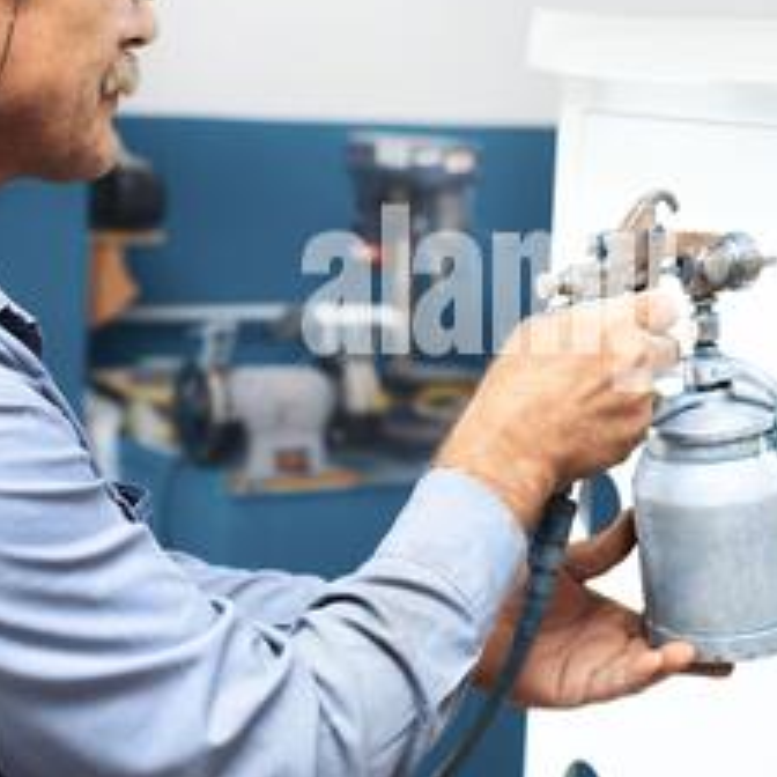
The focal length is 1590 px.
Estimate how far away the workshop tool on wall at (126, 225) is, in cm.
232.4
